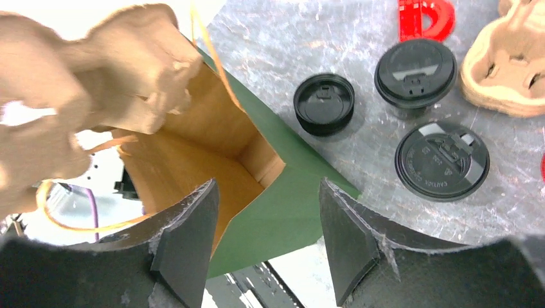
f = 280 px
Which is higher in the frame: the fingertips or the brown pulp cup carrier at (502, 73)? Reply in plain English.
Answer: The brown pulp cup carrier at (502, 73) is higher in the frame.
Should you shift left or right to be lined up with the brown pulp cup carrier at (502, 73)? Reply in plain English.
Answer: Right, I think.
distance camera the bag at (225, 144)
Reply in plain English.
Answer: Roughly 46.8 cm from the viewpoint.
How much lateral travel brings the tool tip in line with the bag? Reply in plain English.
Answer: Estimate: 7.5 cm left.
